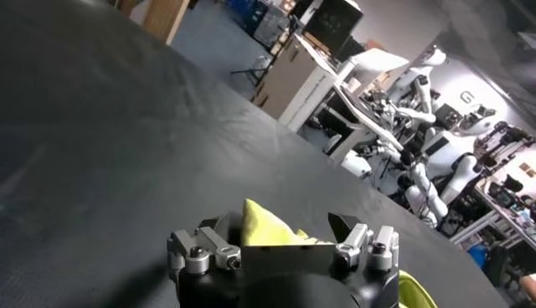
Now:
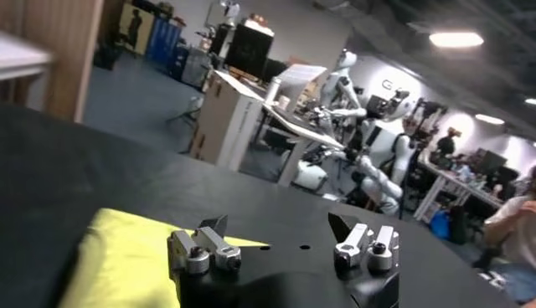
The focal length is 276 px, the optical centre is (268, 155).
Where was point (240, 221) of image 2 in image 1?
[303, 184]
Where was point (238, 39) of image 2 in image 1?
[325, 7]
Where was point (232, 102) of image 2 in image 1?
[307, 71]
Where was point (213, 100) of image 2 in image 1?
[287, 63]
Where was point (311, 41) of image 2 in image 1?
[398, 28]
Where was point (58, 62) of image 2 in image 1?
out of view
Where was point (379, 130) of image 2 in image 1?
[446, 142]
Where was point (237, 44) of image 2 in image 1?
[323, 12]
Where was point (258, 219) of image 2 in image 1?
[318, 188]
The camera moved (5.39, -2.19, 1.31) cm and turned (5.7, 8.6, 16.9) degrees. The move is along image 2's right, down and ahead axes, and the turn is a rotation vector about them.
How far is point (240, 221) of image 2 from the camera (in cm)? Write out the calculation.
In image 1: (303, 184)
Lens distortion: small
Corrected for the turn = (303, 184) rotated by (-5.7, -8.6, -16.9) degrees = (273, 206)
Shift in x = 273 − 240 = 33 px
Pixels from centre = 273 − 268 = 5 px
Depth = (focal length × move right − pixels from centre × move ahead) / shift = (276 × 5.39 − 5 × 1.31) / 33 = (1487.64 − 6.55) / 33 = 1481.09 / 33 = 44.9 cm
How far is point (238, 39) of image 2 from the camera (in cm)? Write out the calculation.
In image 1: (325, 7)
Lens distortion: small
Corrected for the turn = (325, 7) rotated by (-5.7, -8.6, -16.9) degrees = (243, 38)
Shift in x = 243 − 238 = 5 px, too small to triangulate
Depth ≈ 226.2 cm
